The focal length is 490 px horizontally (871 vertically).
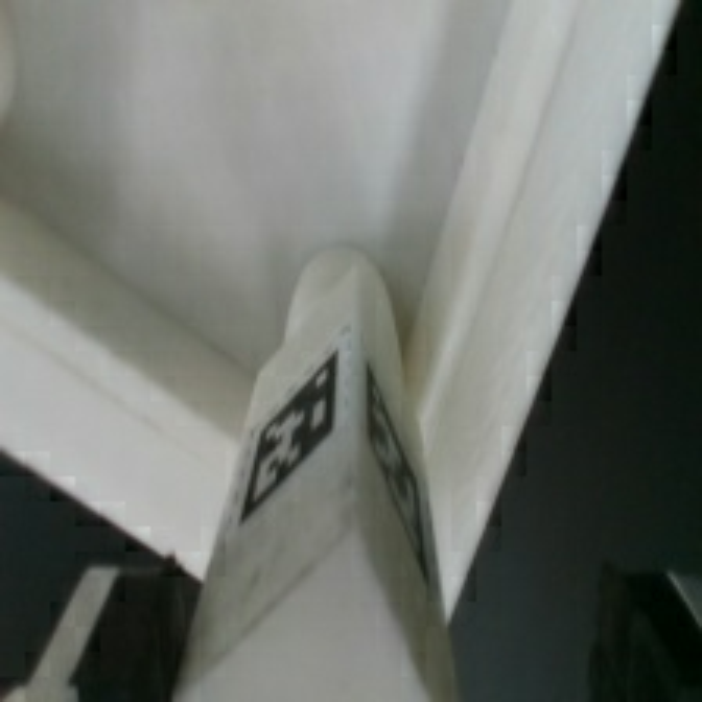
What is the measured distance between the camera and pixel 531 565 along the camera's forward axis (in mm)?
179

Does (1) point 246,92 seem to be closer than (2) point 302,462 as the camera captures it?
No

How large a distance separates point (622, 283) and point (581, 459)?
0.118 feet

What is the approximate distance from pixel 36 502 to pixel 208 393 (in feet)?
0.246

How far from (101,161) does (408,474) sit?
0.104 metres

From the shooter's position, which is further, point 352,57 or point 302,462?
point 352,57

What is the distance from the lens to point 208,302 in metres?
0.153

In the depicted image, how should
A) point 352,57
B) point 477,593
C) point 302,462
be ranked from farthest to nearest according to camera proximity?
point 477,593 → point 352,57 → point 302,462

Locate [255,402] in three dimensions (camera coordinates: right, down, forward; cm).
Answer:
(-2.2, 0.7, 10.9)

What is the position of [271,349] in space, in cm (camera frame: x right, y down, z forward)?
(-2.7, 0.1, 15.7)

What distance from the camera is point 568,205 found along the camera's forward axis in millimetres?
123

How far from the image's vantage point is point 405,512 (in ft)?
0.302

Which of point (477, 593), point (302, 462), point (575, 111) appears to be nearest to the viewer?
point (302, 462)

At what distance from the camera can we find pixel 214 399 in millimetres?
140

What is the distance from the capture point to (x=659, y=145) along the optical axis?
0.148 m

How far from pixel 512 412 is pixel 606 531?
6.8 cm

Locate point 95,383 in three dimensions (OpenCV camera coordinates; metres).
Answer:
(-0.068, 0.006, 0.130)

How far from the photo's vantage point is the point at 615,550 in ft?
0.585

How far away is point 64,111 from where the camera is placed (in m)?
0.140

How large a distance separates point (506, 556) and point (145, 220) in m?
0.136

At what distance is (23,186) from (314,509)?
12.1 cm

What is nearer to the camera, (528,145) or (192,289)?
(528,145)

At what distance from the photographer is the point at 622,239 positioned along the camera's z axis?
15.4 cm
